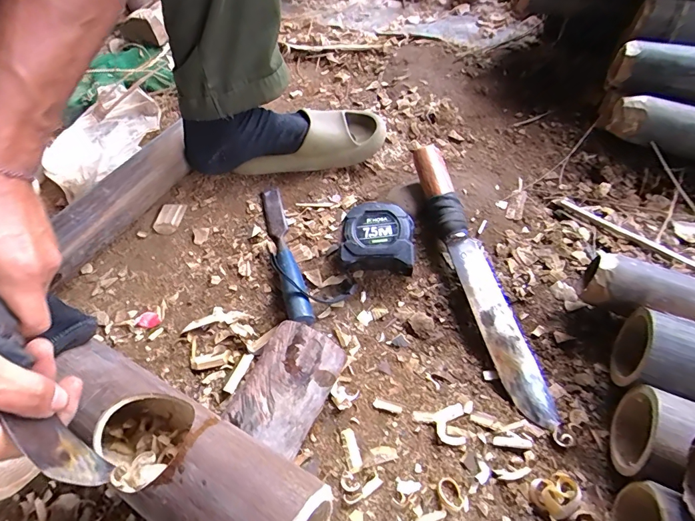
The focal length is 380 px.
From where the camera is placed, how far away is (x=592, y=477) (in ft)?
1.056

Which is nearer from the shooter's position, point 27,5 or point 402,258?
point 27,5

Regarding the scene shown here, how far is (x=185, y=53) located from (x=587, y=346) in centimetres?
53.1

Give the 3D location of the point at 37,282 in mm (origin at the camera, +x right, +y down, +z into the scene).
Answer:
(-211, 15, 260)

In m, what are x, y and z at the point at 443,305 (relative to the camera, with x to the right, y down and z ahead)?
(0.106, 0.050, 0.426)

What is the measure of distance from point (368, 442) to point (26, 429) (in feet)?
0.818

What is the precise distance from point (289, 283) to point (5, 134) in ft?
0.831

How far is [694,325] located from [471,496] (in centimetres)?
23.6

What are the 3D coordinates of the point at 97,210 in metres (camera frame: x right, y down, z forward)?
(-0.300, -0.060, 0.461)

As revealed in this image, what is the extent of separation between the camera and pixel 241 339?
414mm

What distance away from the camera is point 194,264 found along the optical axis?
0.481 m

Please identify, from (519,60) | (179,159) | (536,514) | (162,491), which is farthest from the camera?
(519,60)

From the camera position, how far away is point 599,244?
0.460 m

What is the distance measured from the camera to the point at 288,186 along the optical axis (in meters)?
0.548

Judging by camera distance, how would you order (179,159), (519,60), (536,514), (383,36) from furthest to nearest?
1. (383,36)
2. (519,60)
3. (179,159)
4. (536,514)

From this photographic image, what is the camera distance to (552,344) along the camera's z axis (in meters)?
0.398

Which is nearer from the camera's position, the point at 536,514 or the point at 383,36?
the point at 536,514

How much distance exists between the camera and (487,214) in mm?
498

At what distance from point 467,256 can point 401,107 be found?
1.042 feet

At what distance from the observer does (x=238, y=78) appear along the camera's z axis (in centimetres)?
45.0

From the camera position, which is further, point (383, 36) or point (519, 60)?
point (383, 36)

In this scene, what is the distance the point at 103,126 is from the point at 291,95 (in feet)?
1.063

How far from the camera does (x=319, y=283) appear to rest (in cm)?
45.1
